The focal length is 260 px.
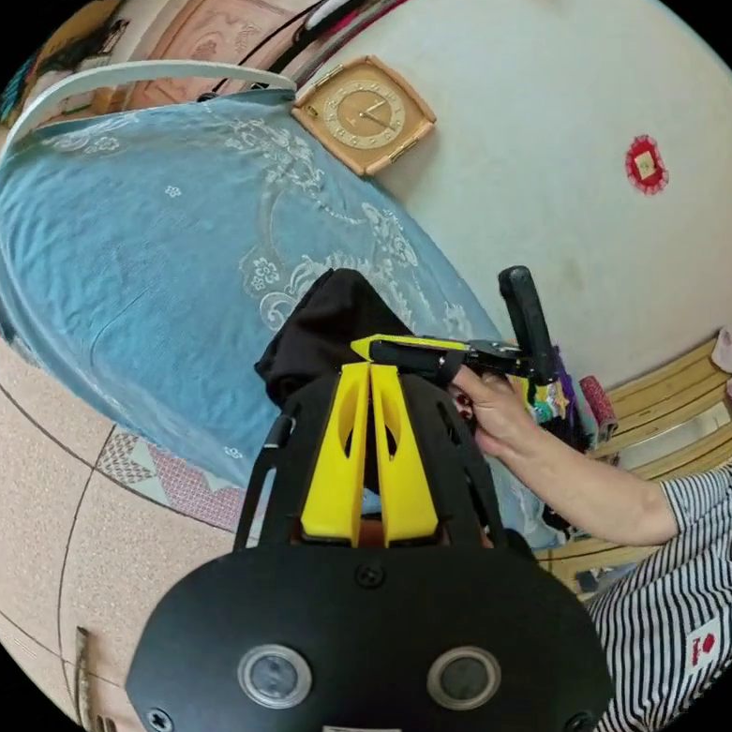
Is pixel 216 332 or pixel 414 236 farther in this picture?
pixel 414 236

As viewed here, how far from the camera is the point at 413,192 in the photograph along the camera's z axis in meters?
1.332

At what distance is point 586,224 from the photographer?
3.856 ft

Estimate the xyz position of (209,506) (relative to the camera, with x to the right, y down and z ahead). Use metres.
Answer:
(-0.686, 0.605, 0.929)

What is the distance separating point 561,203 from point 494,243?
1.702 feet

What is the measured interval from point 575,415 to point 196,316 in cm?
239.2

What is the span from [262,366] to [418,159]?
1451 mm

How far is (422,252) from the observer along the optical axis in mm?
1279

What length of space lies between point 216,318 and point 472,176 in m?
1.523

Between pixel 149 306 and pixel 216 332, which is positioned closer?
pixel 149 306

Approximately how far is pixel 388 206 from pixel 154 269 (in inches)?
47.50

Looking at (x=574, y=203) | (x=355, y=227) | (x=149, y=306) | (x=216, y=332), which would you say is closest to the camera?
(x=149, y=306)

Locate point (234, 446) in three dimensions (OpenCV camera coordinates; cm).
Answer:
(-21.5, 13.0, 38.8)

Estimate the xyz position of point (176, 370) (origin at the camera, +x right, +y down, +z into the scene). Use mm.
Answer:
(-271, 5, 321)

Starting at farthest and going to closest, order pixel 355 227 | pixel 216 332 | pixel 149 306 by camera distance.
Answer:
pixel 355 227
pixel 216 332
pixel 149 306

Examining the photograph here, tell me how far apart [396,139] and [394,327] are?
1160 mm

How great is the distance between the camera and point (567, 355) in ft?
6.492

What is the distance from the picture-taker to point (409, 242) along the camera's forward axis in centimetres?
120.1

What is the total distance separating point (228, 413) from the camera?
1.204 ft

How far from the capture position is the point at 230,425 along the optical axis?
37.0cm

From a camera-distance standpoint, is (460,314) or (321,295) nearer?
(321,295)

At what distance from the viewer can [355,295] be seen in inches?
20.20

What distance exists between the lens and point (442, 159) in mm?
1153
